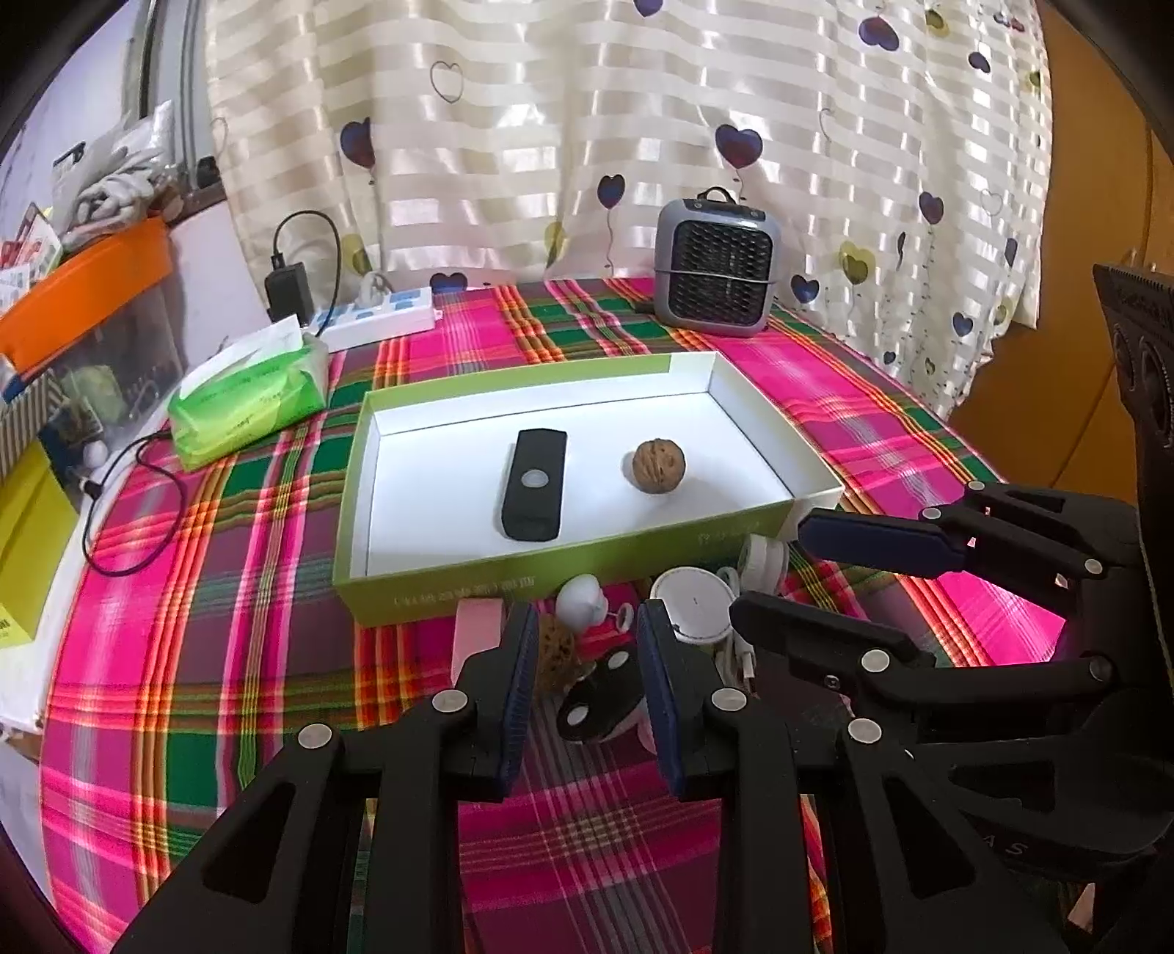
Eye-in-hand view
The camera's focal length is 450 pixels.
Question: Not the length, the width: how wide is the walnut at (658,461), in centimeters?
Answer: My estimate is 2.8 cm.

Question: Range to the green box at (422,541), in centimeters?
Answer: 21.5 cm, roughly.

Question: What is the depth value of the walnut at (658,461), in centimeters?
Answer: About 23.4 cm from the camera.

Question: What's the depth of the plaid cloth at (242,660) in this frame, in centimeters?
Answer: It's about 15.8 cm away.

